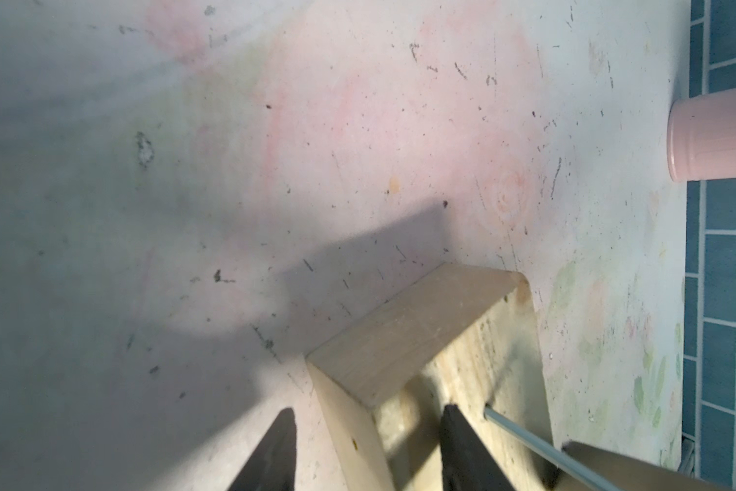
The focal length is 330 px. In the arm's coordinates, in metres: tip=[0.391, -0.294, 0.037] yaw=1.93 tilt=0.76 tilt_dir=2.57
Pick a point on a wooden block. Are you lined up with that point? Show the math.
Wooden block: pixel (415, 334)
Spot straight below the gripper: (366, 412)
Gap right in the picture: about 0.018 m
Gap up in the picture: about 0.018 m
Picture right, in the arm's axes = (cos(yaw), sin(yaw)) = (cos(1.93), sin(1.93)) = (-0.352, 0.936)
Picture up, in the arm's axes = (-sin(yaw), cos(yaw)) = (-0.936, -0.352)
Move = gap right * picture right + gap up * picture up = 0.018 * (-0.352, 0.936) + 0.018 * (-0.936, -0.352) = (-0.023, 0.011) m
Goal = tip + move = (0.391, -0.294) + (-0.023, 0.011) = (0.368, -0.283) m
Distance to move = sqrt((-0.023)^2 + 0.011^2) = 0.025 m
Lined up (within 0.02 m)? 0.025 >= 0.02, so no
